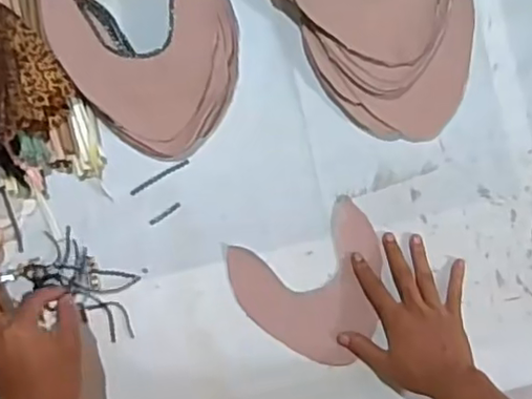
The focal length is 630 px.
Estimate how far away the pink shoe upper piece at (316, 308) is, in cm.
69.8
